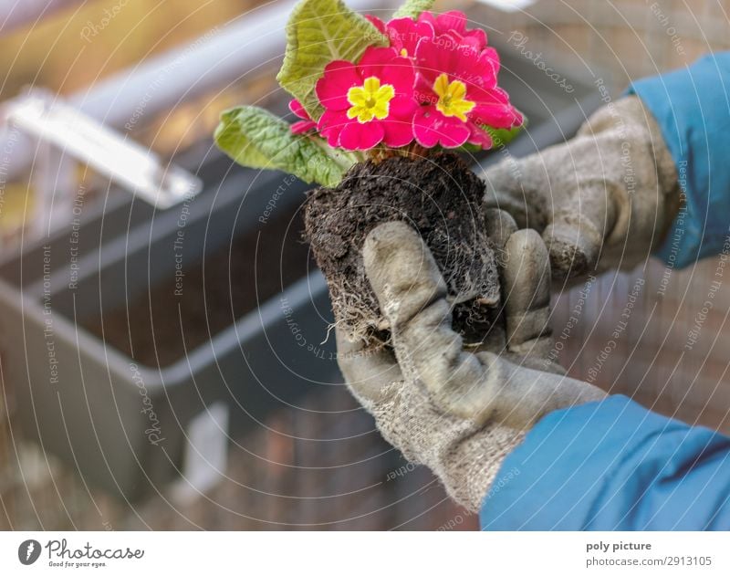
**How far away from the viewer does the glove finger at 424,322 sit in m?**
0.625

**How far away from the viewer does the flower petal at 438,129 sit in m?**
0.617

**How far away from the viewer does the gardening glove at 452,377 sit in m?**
0.623

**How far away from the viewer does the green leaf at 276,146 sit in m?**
0.664

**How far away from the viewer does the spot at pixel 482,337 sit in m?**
0.676

